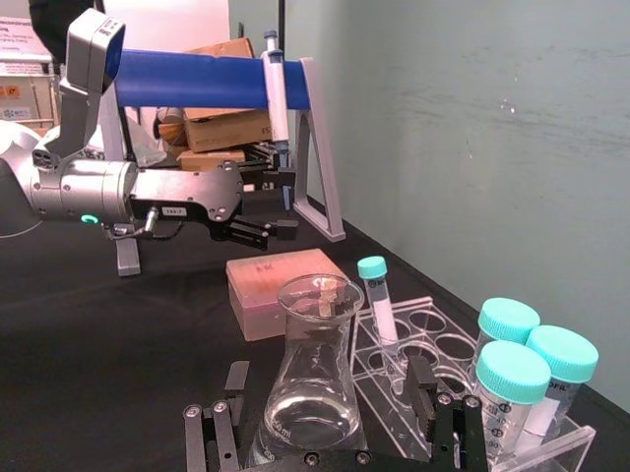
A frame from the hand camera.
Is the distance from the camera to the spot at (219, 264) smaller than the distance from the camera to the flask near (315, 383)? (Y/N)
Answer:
N
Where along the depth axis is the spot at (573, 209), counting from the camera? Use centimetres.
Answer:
69.1 centimetres
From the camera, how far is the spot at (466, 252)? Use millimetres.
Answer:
937 millimetres
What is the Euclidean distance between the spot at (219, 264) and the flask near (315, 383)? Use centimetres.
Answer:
35.5 centimetres
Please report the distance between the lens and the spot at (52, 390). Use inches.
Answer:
12.7 inches
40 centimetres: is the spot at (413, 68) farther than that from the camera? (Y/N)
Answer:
Y
